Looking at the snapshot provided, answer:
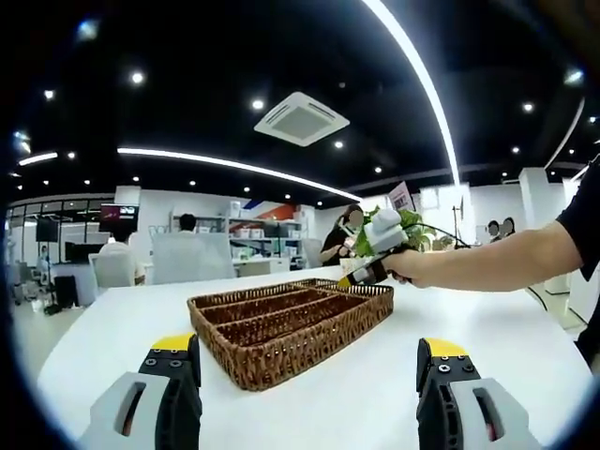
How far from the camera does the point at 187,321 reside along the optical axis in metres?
0.328

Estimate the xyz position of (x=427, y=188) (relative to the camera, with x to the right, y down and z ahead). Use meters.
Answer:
(2.887, -1.322, 4.110)

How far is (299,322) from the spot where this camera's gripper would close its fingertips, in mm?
194

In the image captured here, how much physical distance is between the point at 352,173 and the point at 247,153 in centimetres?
226.9

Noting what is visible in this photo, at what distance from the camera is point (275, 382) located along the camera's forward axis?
6.44 inches

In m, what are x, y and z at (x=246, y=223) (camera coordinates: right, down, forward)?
(-1.495, -0.446, 4.429)

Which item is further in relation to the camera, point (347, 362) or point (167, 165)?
point (167, 165)

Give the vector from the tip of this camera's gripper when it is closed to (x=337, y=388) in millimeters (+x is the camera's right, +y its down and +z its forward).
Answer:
(30, 93, 30)

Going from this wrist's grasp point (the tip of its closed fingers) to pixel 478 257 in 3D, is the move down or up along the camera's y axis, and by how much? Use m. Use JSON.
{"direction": "up", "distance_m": 0.027}

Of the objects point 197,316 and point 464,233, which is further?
point 464,233

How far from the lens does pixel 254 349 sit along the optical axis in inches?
6.08

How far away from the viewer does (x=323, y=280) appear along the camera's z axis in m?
0.527

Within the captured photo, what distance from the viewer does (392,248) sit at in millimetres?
355

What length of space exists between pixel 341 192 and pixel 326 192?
0.513 m

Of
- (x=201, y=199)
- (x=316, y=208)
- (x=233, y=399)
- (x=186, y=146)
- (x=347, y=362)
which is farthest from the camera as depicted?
(x=316, y=208)

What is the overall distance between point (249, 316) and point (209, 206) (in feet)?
15.272

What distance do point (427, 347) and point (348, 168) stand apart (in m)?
4.155

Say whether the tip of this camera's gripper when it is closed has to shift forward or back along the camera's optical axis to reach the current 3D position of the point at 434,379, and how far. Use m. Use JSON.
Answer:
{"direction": "back", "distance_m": 0.071}

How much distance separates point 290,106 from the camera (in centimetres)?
185.3

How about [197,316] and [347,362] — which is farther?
[197,316]

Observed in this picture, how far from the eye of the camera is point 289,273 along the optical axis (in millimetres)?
1178

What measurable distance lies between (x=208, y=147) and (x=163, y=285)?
2.856m

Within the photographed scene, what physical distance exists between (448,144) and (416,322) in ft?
10.539

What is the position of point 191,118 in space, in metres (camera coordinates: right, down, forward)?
(-1.602, -1.678, 1.920)

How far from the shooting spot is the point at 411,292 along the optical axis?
509mm

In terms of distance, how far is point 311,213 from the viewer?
219.34 inches

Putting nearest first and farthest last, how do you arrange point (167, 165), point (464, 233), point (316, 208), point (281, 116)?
point (281, 116) → point (167, 165) → point (464, 233) → point (316, 208)
